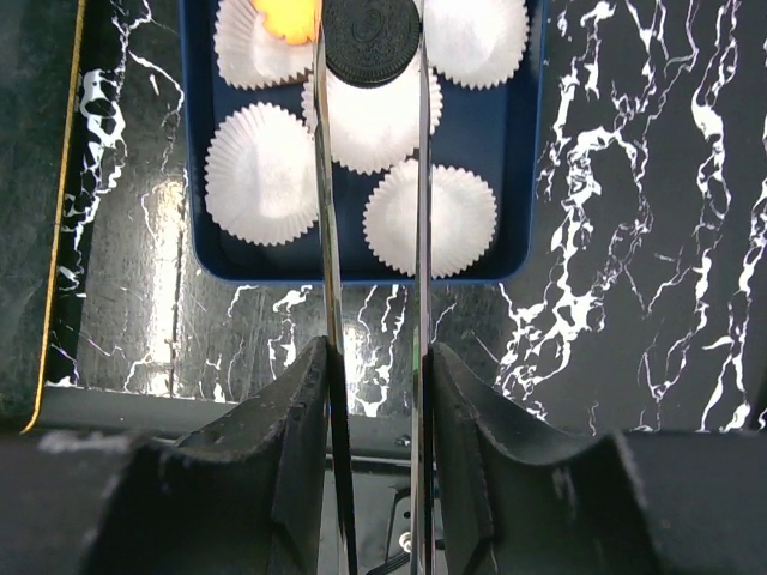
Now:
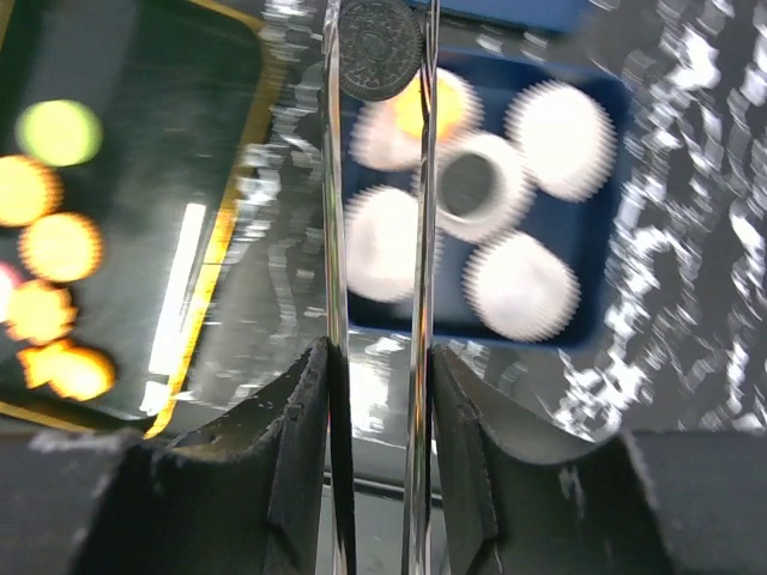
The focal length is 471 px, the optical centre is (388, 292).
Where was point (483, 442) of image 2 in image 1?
on the gripper
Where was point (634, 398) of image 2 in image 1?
[586, 327]
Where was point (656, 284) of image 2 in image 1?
[595, 189]
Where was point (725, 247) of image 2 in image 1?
[673, 136]
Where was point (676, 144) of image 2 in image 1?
[605, 10]
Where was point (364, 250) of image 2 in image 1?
[236, 187]
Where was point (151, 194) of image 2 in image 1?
out of view
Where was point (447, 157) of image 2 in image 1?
hidden
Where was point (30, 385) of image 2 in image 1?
out of view
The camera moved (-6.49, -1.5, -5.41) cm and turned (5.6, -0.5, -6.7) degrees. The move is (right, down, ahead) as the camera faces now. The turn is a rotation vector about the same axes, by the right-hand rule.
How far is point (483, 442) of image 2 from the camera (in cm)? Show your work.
Same point in image 1: it moves with the camera, so can't triangulate
Depth ≈ 7.4 cm
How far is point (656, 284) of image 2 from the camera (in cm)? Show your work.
Same point in image 1: (595, 189)
Lens distortion: small
Corrected for the turn = (595, 189) rotated by (-5.6, 0.5, 6.7) degrees = (605, 261)
Shift in x = 605 - 656 = -51 px
Pixels from centre = 605 - 388 = 217 px
Depth = (focal length * move right - pixels from centre * move ahead) / shift = (471 * (-6.49) - 217 * (-5.41)) / (-51) = (-3056.79 - (-1173.97)) / (-51) = -1882.82 / (-51) = 36.9 cm
